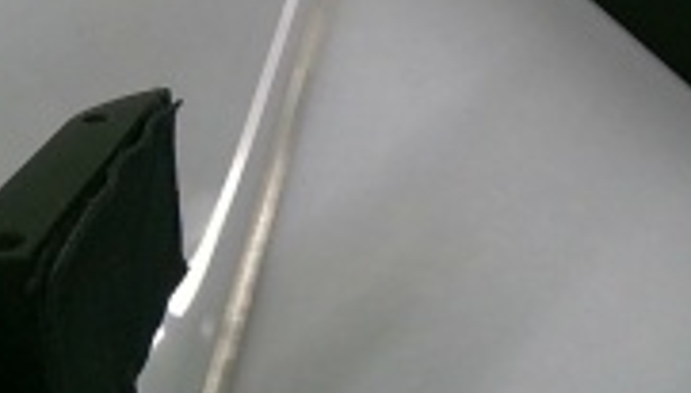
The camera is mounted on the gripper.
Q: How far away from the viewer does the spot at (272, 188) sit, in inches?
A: 6.8
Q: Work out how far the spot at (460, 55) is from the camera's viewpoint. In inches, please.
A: 7.4
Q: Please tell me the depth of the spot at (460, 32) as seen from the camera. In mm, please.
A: 191
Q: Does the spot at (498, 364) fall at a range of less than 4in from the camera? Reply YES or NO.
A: NO
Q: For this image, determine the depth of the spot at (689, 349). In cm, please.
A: 16.4
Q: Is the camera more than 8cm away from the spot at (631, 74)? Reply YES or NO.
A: YES
